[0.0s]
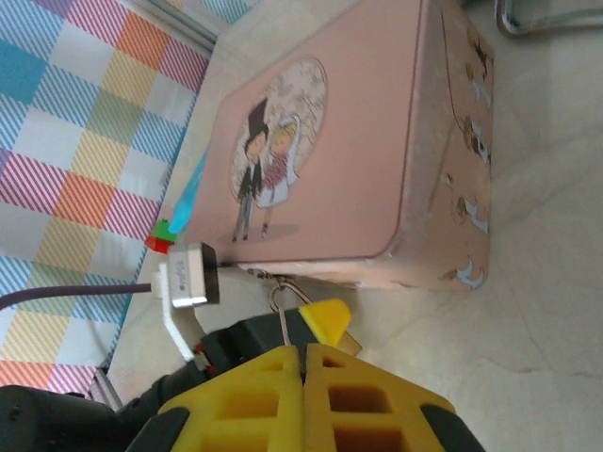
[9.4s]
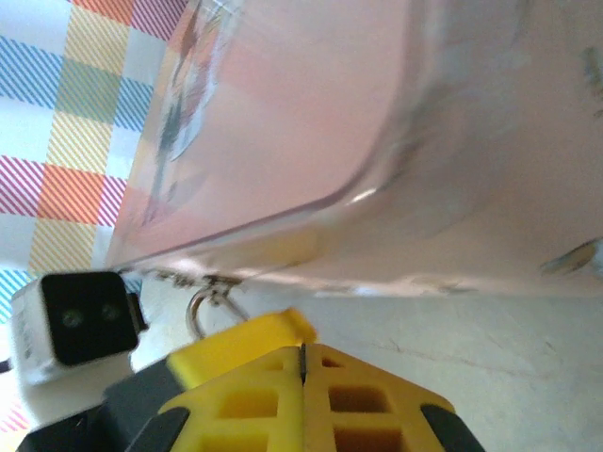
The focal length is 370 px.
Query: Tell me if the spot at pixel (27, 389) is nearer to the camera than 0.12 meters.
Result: No
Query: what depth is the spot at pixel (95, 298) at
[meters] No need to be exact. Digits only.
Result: 0.17
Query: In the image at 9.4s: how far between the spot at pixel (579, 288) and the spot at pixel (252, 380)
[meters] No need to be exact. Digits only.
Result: 0.10
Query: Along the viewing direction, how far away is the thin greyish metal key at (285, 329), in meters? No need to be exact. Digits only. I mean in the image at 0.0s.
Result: 0.23
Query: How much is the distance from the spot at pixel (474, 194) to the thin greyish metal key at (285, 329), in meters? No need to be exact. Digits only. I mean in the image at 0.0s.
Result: 0.14
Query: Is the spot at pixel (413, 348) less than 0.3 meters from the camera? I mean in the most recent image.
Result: Yes
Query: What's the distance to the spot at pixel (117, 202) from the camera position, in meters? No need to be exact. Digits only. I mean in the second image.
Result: 0.65
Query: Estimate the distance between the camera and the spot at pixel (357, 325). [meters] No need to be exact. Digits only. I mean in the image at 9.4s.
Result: 0.19
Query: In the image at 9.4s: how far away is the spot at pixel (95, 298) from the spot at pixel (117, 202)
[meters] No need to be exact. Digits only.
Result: 0.54
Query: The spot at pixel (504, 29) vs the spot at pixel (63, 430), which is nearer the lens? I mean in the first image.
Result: spot at pixel (63, 430)
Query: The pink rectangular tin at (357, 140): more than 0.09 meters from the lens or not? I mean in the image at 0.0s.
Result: Yes
